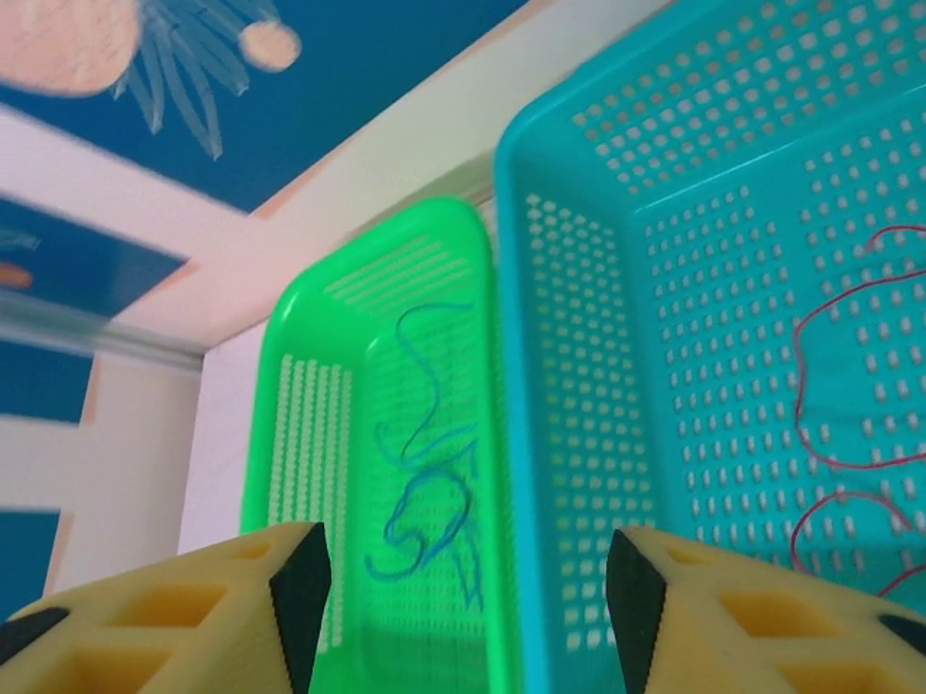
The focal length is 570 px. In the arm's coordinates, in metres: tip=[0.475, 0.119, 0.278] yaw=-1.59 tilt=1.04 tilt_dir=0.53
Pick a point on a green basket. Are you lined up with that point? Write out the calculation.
Green basket: pixel (378, 440)
Going straight down, the gripper lands at: (818, 558)
Error right in the picture ≈ -0.330 m
Error up in the picture ≈ 0.101 m
Picture right, in the arm's axes = (cos(yaw), sin(yaw)) = (cos(-1.59), sin(-1.59)) = (-0.019, -1.000)
Picture up, in the arm's axes = (-sin(yaw), cos(yaw)) = (1.000, -0.019)
Move = error right × picture right + error up × picture up = -0.330 × (-0.019, -1.000) + 0.101 × (1.000, -0.019) = (0.107, 0.328) m
New position = tip + move = (0.475, 0.119) + (0.107, 0.328) = (0.582, 0.447) m
Distance to move = √(0.107² + 0.328²) = 0.345 m
Lined up (within 0.02 m)? 0.345 ≥ 0.02, so no
